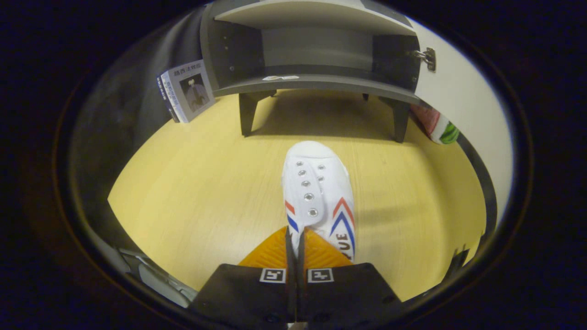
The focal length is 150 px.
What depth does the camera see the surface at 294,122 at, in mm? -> about 320 mm
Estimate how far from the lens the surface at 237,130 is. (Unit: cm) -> about 31.6 cm
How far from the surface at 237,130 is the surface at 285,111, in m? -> about 0.134 m
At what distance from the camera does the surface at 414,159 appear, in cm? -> about 23.3 cm
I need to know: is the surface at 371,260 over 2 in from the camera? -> yes
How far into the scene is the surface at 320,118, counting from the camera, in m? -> about 0.327 m
